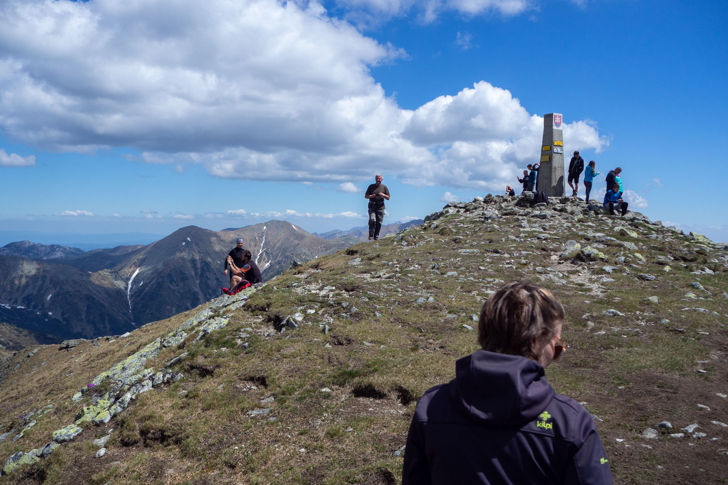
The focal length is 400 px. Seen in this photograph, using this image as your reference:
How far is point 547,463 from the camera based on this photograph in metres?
2.76

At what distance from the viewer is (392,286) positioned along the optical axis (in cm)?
1844

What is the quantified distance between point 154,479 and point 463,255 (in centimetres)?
1850

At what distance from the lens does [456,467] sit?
2895 mm

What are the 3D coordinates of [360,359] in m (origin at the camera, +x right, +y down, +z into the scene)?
(-0.11, 3.57, 12.20)

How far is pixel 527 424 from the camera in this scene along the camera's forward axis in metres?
2.74

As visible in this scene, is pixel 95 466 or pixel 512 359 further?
pixel 95 466

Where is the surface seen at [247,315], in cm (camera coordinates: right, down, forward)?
(-475, 300, 1641)

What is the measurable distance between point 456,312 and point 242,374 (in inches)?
314

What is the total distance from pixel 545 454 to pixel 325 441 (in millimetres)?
7035

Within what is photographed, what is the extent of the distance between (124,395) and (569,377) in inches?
500

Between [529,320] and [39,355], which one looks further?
[39,355]

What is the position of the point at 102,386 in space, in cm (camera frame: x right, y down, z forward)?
(-890, 489, 1365)

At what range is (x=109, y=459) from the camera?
9.56 m

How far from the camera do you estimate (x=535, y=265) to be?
21.1 meters

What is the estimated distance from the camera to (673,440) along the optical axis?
7.74 meters

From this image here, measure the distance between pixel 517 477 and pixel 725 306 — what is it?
1814 cm

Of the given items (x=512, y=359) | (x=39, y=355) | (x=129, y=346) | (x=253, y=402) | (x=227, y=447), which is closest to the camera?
(x=512, y=359)

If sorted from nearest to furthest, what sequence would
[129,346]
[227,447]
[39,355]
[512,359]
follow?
1. [512,359]
2. [227,447]
3. [129,346]
4. [39,355]

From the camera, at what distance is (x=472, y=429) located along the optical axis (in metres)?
2.82

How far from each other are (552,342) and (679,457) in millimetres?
6511

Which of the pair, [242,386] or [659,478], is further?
[242,386]

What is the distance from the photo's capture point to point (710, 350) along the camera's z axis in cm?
1185
